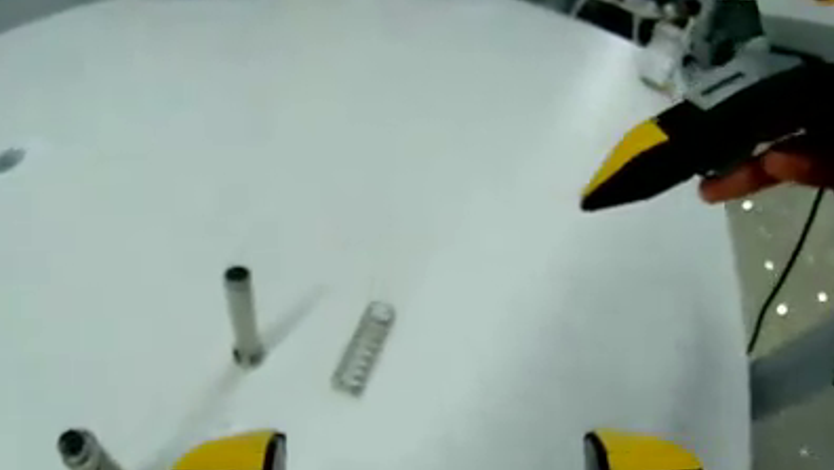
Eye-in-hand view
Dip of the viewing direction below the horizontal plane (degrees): 39
